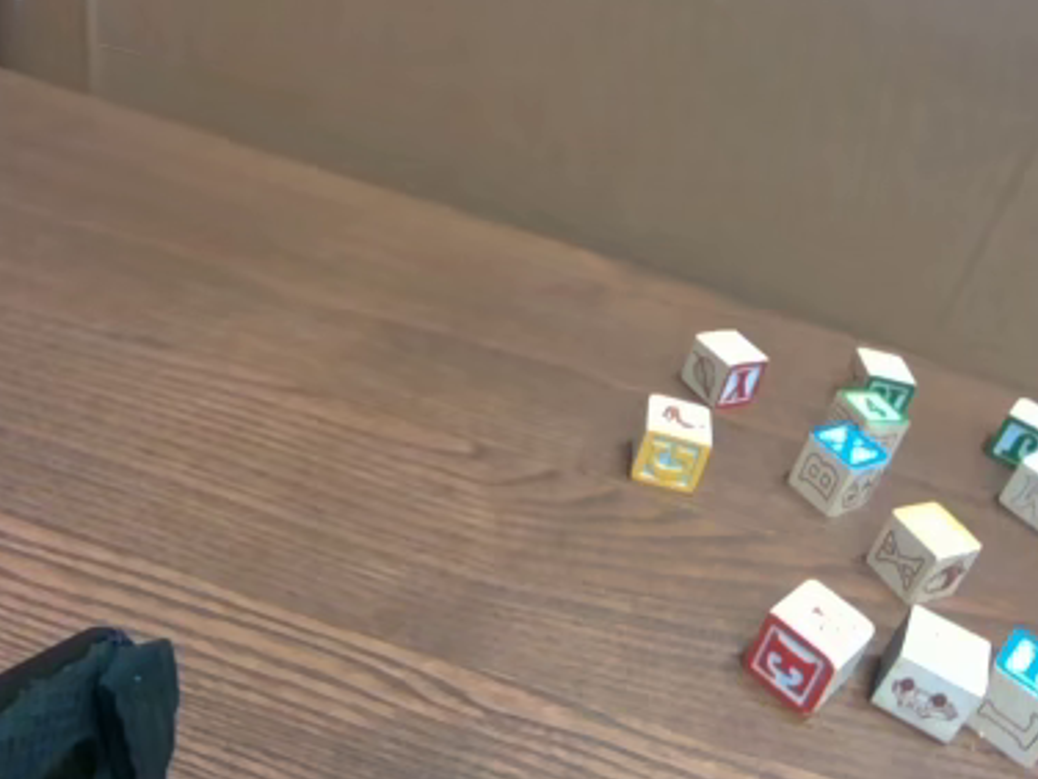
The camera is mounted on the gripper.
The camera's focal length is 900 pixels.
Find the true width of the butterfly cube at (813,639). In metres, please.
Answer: 0.032 meters
